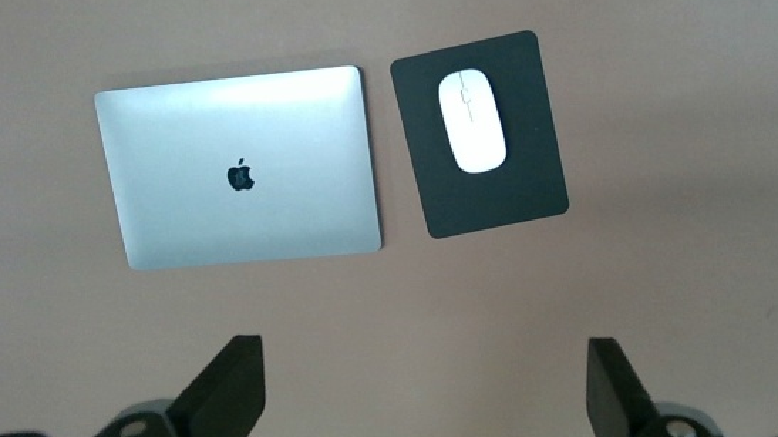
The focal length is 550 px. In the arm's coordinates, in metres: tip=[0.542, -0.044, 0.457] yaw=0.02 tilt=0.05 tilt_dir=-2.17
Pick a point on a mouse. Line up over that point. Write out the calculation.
Mouse: at (474, 120)
Where the gripper would land: (462, 162)
Offset right in the image ≈ 0.013 m
Offset up in the image ≈ 0.046 m
Image right, in the arm's axes = (cos(yaw), sin(yaw)) = (cos(0.02), sin(0.02)) = (1.000, 0.020)
Image up, in the arm's axes = (-sin(yaw), cos(yaw)) = (-0.020, 1.000)
Move = offset right × image right + offset up × image up = 0.013 × (1.000, 0.020) + 0.046 × (-0.020, 1.000) = (0.012, 0.046) m
New position = tip + move = (0.542, -0.044) + (0.012, 0.046) = (0.554, 0.002) m
Length of the move = √(0.012² + 0.046²) = 0.048 m
Already lined up (within 0.02 m)? 0.048 ≥ 0.02, so no
